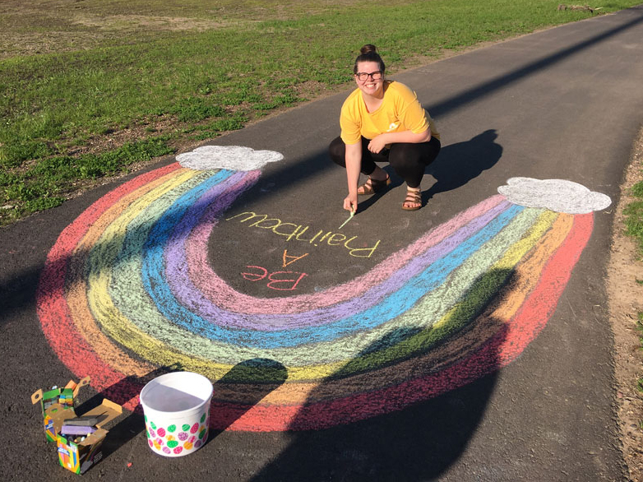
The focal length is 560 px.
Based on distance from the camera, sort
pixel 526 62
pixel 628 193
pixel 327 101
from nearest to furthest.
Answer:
pixel 628 193, pixel 327 101, pixel 526 62

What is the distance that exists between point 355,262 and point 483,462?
1.92 meters

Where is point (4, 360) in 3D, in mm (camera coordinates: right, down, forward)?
(-1701, 642, 3027)

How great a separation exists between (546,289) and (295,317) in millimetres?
1716

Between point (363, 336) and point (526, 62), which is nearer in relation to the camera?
point (363, 336)

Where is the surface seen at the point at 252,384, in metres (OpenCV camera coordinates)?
(-0.36, 0.74, 2.92)

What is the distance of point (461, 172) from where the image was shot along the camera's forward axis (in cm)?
588

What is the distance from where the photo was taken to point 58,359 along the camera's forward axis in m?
3.05

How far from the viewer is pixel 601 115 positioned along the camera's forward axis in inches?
317

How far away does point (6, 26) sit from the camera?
1675 centimetres

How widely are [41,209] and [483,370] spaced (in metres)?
3.83

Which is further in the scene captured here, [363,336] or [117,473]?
[363,336]

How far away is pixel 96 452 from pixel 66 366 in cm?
75

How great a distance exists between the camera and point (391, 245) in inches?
173

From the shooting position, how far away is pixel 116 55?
11.6m

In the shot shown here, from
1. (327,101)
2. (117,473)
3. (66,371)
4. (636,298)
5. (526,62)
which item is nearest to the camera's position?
(117,473)

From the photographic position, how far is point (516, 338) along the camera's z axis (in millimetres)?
3295

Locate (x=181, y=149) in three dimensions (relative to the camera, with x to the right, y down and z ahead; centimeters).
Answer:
(-157, -103, 634)

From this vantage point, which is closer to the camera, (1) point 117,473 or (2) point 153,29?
(1) point 117,473

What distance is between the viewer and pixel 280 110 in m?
7.94

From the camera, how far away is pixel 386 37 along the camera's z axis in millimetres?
14297

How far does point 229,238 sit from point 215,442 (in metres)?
2.09

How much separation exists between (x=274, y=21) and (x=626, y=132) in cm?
1280
